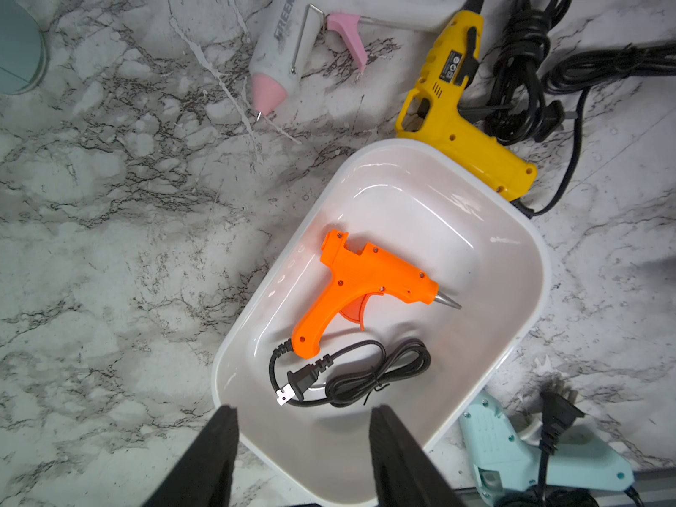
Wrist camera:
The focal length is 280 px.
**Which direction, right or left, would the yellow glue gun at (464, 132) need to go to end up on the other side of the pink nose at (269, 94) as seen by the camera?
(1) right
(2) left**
2

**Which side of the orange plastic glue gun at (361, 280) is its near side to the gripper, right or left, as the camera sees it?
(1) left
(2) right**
1

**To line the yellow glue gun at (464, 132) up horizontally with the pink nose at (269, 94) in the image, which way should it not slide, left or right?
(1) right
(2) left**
1

